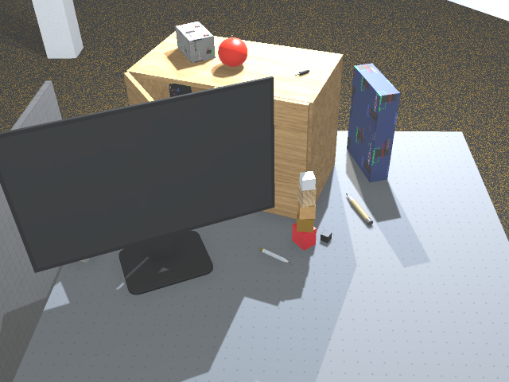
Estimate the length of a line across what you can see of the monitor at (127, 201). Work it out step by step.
True span ≈ 61.1 cm
Opposite edges: (16, 224), (274, 171)
Apparent span = √((274 − 16)² + (224 − 171)²) = 263 px
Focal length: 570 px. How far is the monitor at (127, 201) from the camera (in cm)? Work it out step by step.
Distance = focal length × true span / apparent span = 570 × 61.1 / 263 = 132.4 cm
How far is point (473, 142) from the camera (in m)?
3.205
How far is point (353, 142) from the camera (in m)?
1.799
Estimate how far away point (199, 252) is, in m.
1.496
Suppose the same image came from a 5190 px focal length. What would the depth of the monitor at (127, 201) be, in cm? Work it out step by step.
Distance = focal length × true span / apparent span = 5190 × 61.1 / 263 = 1205.7 cm
